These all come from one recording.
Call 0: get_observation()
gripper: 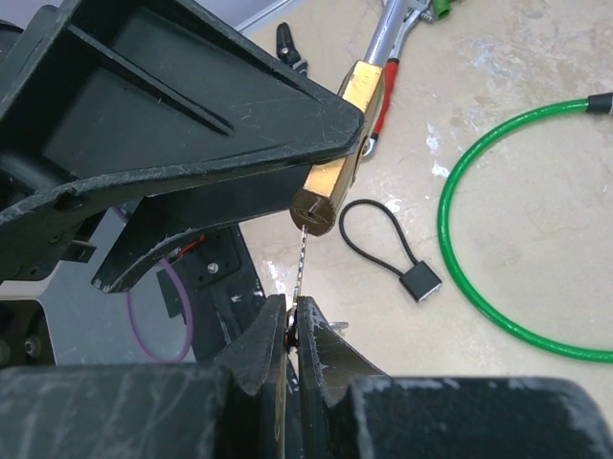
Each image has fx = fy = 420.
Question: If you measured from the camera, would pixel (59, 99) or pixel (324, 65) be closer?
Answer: pixel (59, 99)

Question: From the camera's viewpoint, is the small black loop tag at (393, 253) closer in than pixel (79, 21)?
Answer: Nope

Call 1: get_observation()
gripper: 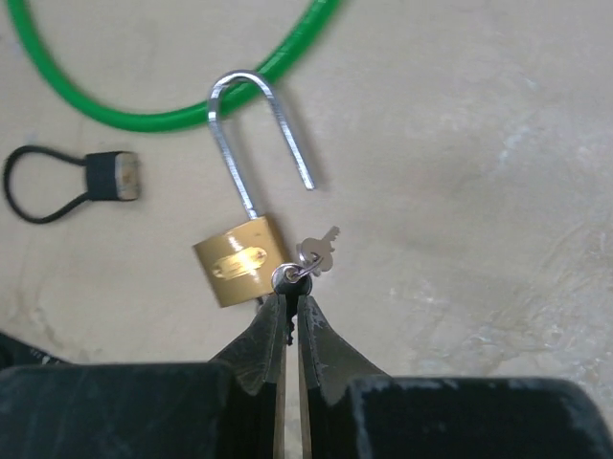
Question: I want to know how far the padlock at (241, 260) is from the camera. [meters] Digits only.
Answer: 0.252

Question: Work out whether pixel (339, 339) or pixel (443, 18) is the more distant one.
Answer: pixel (443, 18)

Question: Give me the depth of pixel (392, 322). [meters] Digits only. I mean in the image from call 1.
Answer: 0.243

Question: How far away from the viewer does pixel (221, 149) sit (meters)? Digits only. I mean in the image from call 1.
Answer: 0.246

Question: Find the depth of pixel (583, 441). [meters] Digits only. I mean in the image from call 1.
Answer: 0.030

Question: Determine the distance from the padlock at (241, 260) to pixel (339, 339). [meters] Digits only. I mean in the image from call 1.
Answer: 0.160

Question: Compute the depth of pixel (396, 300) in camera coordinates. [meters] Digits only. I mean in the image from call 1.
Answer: 0.240

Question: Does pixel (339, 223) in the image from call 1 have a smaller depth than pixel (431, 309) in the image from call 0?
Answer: Yep

